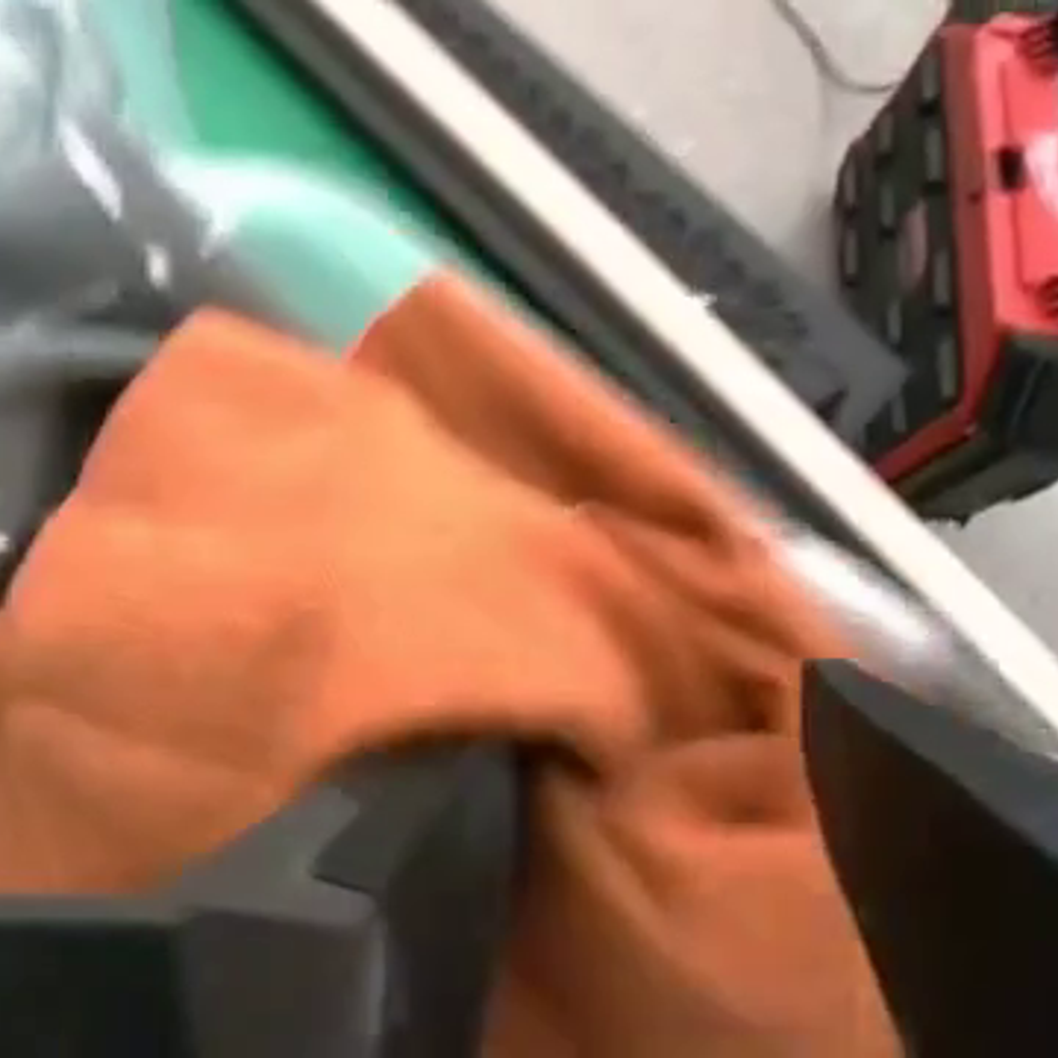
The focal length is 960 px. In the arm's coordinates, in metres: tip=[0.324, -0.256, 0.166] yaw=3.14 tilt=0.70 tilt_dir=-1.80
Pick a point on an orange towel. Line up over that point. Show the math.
Orange towel: at (383, 548)
Spot straight below the gripper: (679, 696)
Offset right in the picture: about -0.034 m
Offset up in the picture: about 0.013 m
Picture right, in the arm's axes = (cos(yaw), sin(yaw)) = (cos(3.14), sin(3.14)) = (-1.000, 0.002)
Picture up, in the arm's axes = (-sin(yaw), cos(yaw)) = (-0.002, -1.000)
Move = offset right * picture right + offset up * picture up = -0.034 * (-1.000, 0.002) + 0.013 * (-0.002, -1.000) = (0.034, -0.013) m
Target = tip + move = (0.324, -0.256) + (0.034, -0.013) = (0.358, -0.269) m
Length of the move = sqrt(0.034^2 + (-0.013)^2) = 0.036 m
Lined up already (within 0.02 m)? 0.036 >= 0.02, so no
